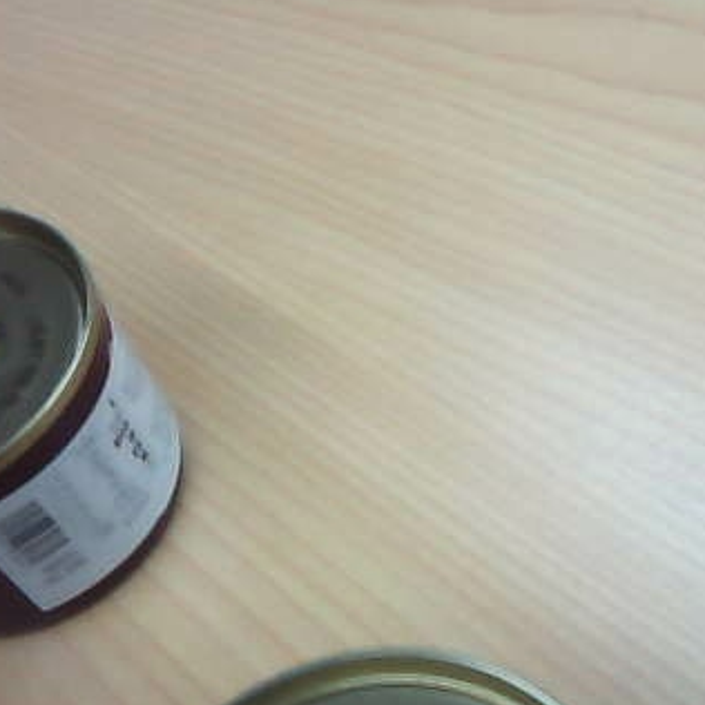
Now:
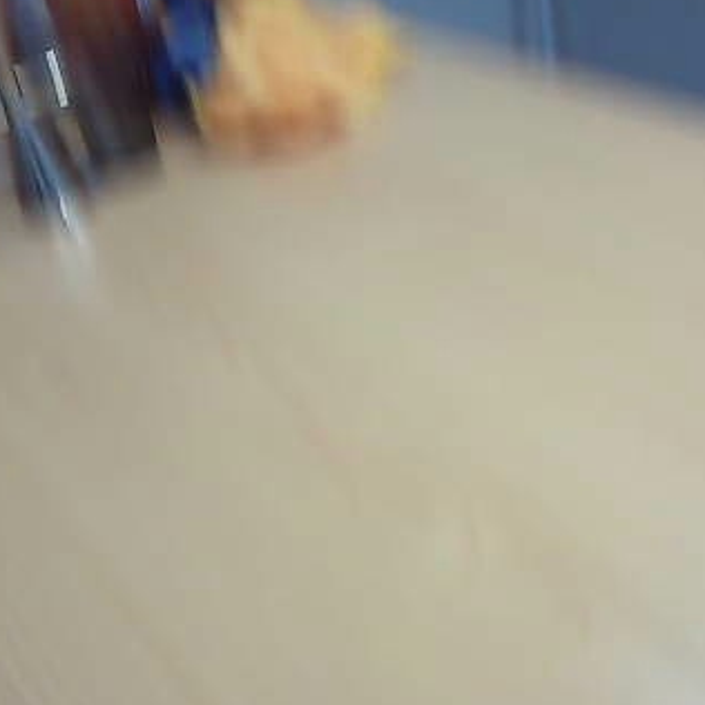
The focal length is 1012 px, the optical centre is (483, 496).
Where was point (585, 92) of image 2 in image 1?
out of view
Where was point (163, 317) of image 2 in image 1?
out of view
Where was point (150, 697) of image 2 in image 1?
out of view
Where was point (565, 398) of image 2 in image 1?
out of view
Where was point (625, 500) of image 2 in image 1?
out of view
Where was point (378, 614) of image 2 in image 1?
out of view
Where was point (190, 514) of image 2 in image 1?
out of view
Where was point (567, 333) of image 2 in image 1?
out of view
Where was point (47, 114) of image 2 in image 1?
out of view
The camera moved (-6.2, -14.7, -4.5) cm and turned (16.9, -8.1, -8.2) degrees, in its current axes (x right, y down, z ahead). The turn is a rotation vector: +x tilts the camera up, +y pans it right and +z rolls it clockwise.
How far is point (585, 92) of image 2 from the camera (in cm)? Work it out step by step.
Same point in image 1: out of view, so can't triangulate
Estimated depth: about 80.9 cm
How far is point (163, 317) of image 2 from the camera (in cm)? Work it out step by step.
Same point in image 1: out of view, so can't triangulate
Estimated depth: about 60.8 cm
